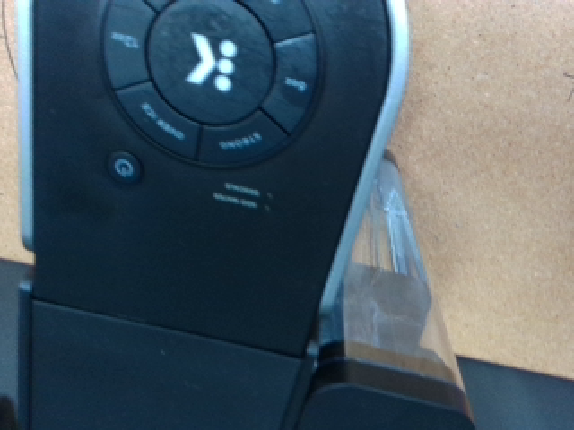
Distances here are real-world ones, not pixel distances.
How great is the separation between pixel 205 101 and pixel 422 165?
0.36m

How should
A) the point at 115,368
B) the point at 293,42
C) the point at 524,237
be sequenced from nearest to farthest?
1. the point at 293,42
2. the point at 115,368
3. the point at 524,237

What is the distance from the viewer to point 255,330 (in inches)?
8.56

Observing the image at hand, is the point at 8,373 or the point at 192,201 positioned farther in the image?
the point at 8,373

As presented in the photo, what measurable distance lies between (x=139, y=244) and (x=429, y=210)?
1.238ft

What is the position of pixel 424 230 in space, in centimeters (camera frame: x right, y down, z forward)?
(12.6, 1.6, 53.9)

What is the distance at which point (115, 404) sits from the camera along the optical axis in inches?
9.49

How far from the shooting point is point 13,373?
18.09 inches

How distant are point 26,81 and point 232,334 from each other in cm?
11.7

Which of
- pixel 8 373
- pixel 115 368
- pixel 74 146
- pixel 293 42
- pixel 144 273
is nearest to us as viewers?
pixel 293 42

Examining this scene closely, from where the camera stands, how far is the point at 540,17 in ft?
1.46

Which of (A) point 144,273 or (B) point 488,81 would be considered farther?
(B) point 488,81

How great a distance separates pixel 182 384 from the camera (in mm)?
233

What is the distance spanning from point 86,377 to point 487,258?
422 mm

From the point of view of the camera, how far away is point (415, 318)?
0.936 feet

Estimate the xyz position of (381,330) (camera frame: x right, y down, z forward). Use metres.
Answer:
(0.042, 0.057, 0.269)

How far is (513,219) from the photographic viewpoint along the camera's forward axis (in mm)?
529

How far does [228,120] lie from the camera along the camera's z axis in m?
0.18

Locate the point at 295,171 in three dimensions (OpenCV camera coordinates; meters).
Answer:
(0.000, -0.014, 0.184)

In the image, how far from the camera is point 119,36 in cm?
16.6

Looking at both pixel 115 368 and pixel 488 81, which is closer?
pixel 115 368

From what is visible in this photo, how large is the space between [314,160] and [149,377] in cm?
12.1
